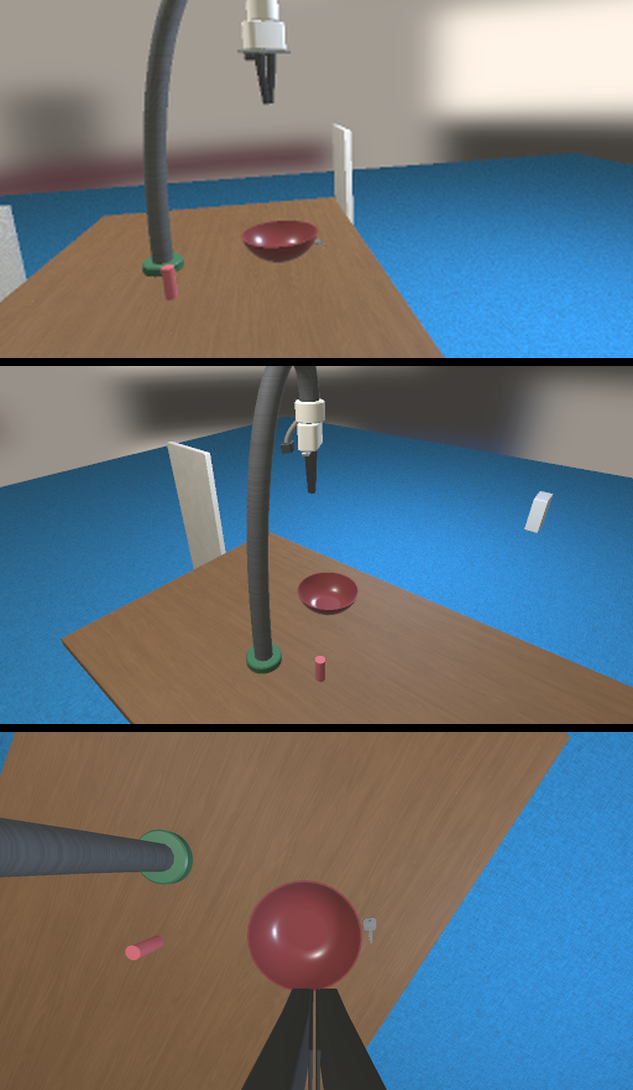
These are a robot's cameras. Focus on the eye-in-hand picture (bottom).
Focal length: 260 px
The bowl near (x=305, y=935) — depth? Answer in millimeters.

Around 466 millimeters.

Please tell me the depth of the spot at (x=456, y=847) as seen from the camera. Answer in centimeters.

Around 44.3 centimeters.

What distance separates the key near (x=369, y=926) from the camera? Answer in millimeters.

Around 463 millimeters.

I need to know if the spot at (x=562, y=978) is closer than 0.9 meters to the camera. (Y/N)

N.

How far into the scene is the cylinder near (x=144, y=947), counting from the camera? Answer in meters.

Around 0.424 meters.

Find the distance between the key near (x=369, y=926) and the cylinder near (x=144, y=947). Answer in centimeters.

Around 37.8 centimeters.

